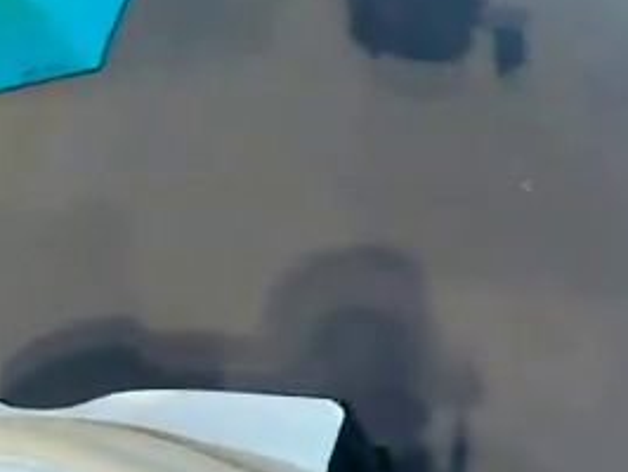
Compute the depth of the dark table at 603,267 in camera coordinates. 0.298 m
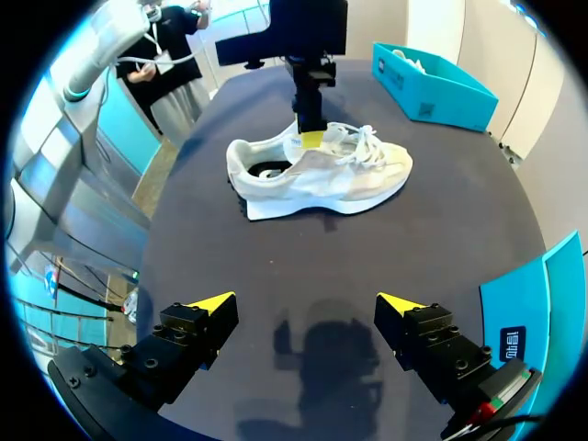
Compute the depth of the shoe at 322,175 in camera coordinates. 0.236 m
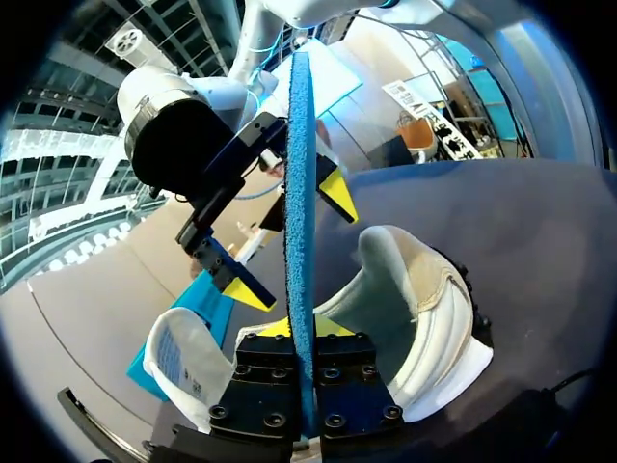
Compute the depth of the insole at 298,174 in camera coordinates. 0.059 m
